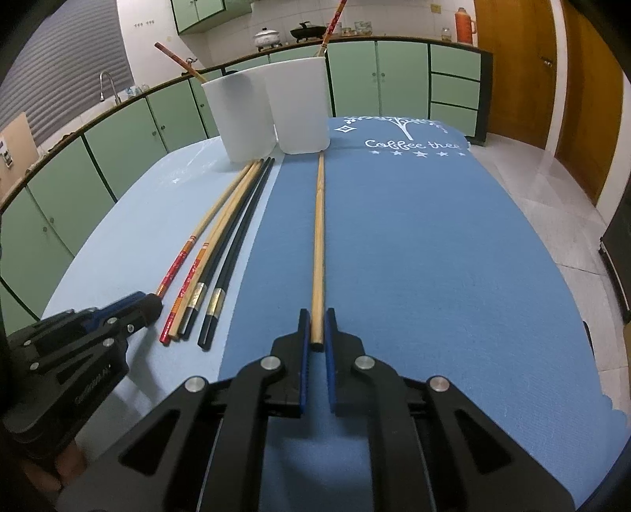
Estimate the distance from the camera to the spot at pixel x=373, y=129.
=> Somewhere near 31.8 centimetres.
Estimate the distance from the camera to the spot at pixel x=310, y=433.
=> Somewhere near 9.0 centimetres.
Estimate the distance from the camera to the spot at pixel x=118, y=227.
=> Somewhere near 25.2 centimetres.
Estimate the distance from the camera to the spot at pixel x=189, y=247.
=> Somewhere near 18.9 centimetres.
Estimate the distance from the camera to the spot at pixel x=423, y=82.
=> Somewhere near 122.0 centimetres.
